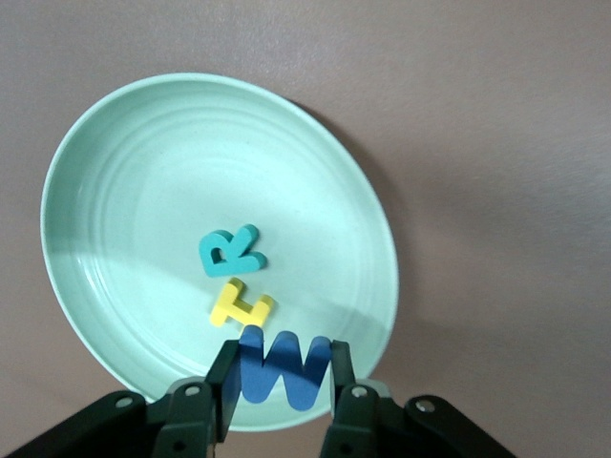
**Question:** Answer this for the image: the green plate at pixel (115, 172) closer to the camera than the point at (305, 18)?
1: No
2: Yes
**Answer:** 1

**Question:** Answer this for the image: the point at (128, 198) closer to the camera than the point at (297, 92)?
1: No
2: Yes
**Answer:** 1

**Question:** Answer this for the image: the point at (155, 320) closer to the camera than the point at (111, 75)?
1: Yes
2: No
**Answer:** 2

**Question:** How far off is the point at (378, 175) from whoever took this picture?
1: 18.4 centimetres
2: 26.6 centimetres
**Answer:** 1

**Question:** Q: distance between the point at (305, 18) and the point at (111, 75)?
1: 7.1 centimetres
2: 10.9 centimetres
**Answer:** 2

